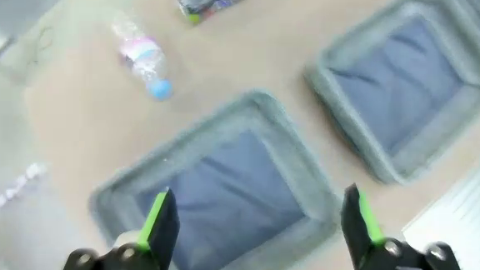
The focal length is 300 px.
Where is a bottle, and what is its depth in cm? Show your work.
Position in the image: (142, 53)
Opposite edges: (128, 66), (157, 44)
Size in pixels = sqrt((157 - 128)^2 + (66 - 44)^2) = 36 px
True size ≈ 5.4 cm
Distance from the camera = focal length * true size / size in pixels = 300 * 5.4 / 36 = 45.0 cm
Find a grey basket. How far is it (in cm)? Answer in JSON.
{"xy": [402, 81], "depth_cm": 43.8}
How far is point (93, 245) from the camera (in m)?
0.423
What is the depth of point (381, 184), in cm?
42.4
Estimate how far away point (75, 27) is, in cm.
146.5
